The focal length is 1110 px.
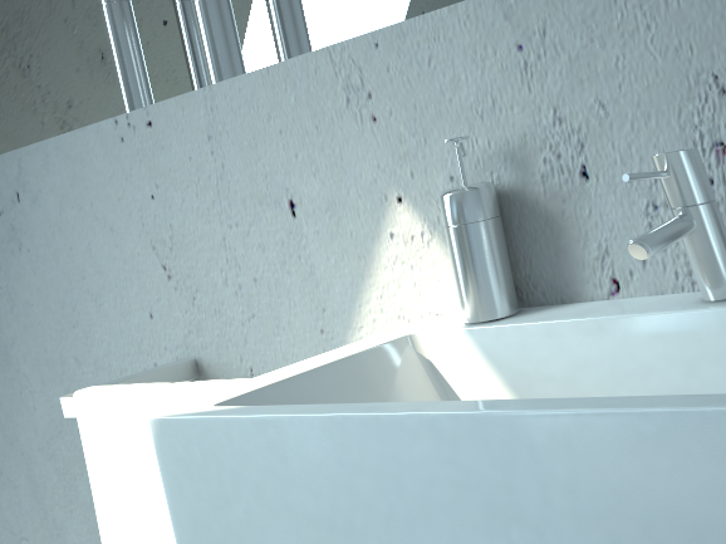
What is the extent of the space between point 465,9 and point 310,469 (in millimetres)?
549

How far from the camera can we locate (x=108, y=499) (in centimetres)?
147

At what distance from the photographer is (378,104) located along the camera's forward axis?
50.7 inches

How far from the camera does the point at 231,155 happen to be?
1.48 m

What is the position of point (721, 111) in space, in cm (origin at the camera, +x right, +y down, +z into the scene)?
(33, -15, 100)

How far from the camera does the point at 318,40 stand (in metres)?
1.50

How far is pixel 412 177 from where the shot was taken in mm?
1273

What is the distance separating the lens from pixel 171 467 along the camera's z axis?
3.29ft

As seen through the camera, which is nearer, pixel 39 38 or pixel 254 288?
pixel 254 288

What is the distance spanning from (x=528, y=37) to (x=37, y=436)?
1.25 m

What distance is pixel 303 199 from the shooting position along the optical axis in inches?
55.4

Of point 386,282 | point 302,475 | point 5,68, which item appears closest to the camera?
point 302,475

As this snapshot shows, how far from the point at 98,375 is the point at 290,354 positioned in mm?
469

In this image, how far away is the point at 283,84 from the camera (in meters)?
1.39

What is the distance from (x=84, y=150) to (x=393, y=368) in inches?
29.8

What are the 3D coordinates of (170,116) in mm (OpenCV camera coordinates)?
(-263, -213, 1558)

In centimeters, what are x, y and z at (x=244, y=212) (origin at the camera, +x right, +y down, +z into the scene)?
(-16, -8, 149)

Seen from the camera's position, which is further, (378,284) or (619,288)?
(378,284)

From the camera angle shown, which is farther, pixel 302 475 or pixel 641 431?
pixel 302 475

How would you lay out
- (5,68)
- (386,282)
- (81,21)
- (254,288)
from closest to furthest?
1. (386,282)
2. (254,288)
3. (81,21)
4. (5,68)

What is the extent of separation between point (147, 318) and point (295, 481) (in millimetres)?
855

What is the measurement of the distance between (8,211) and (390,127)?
34.6 inches

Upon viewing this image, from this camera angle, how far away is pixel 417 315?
1.31 m
